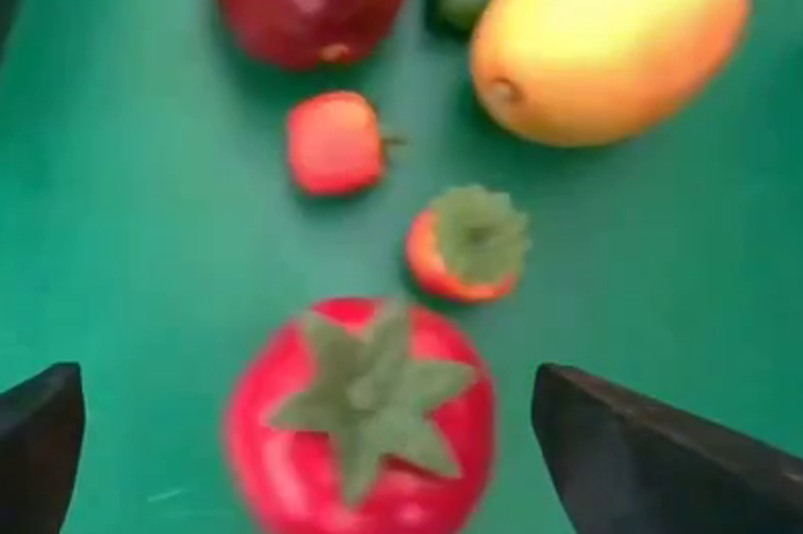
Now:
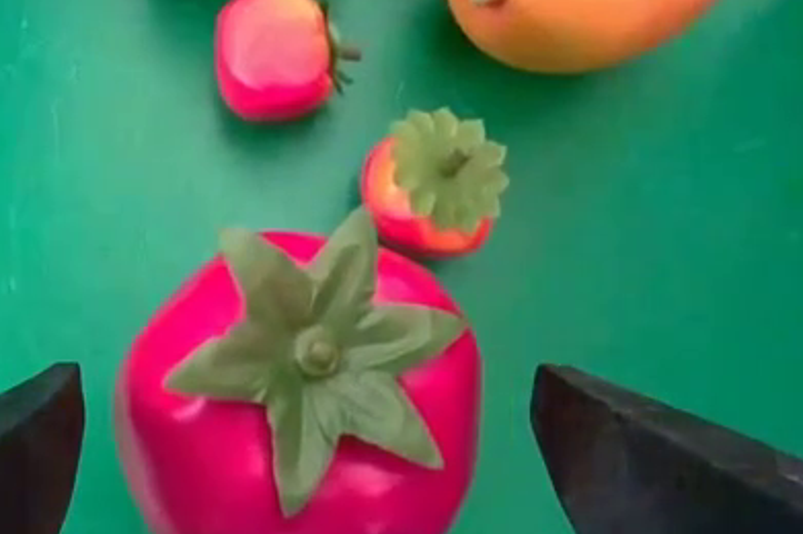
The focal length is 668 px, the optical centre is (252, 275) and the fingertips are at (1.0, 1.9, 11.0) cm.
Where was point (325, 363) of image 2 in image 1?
[373, 403]
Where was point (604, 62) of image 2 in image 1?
[615, 136]
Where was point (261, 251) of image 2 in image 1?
[325, 325]
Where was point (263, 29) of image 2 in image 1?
[324, 132]
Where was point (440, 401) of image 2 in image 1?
[460, 429]
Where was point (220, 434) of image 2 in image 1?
[301, 454]
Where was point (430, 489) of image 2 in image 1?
[452, 492]
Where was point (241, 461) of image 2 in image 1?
[316, 472]
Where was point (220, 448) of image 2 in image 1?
[301, 463]
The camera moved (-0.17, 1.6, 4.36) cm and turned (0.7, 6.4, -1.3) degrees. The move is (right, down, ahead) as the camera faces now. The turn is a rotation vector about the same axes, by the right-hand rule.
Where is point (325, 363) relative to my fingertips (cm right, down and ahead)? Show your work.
In image 1: (373, 403)
Lens distortion: small
With the camera's turn undone = (373, 403) rotated by (-0.7, -6.4, 1.3) degrees = (294, 412)
Parallax in y = 412 − 363 = 49 px
Pixels from centre = 412 − 275 = 137 px
Depth = (focal length × move down − pixels from centre × move ahead) ÷ parallax = (668 × 1.6 − 137 × 4.36) ÷ 49 = (1068.8 − 597.32) ÷ 49 = 471.48 ÷ 49 = 9.6 cm
Right of the camera = (x − centre x) × depth ÷ focal length = (325 − 252) × 9.6 ÷ 668 = 1.0 cm
Down from the camera = (y − centre y) × depth ÷ focal length = (363 − 275) × 9.6 ÷ 668 = 1.3 cm
From the fingertips = (right, down, depth) − fingertips = (1.0, 1.3, 9.6) − (1.0, 1.9, 11.0) = (0.0, -0.6, -1.4) cm
Is that point where the fingertips would close? maybe
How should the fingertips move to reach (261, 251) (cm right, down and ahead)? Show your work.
In image 1: (325, 325)
Lens distortion: small
With the camera's turn undone = (325, 325) rotated by (-0.7, -6.4, 1.3) degrees = (249, 334)
Parallax in y = 334 − 251 = 83 px
Pixels from centre = 334 − 275 = 59 px
Depth = (focal length × move down − pixels from centre × move ahead) ÷ parallax = (668 × 1.6 − 59 × 4.36) ÷ 83 = (1068.8 − 257.24) ÷ 83 = 811.56 ÷ 83 = 9.8 cm
Right of the camera = (x − centre x) × depth ÷ focal length = (261 − 252) × 9.8 ÷ 668 = 0.1 cm
Down from the camera = (y − centre y) × depth ÷ focal length = (251 − 275) × 9.8 ÷ 668 = -0.4 cm
From the fingertips = (right, down, depth) − fingertips = (0.1, -0.4, 9.8) − (1.0, 1.9, 11.0) = (-0.9, -2.3, -1.2) cm
Is that point where the fingertips would close? no
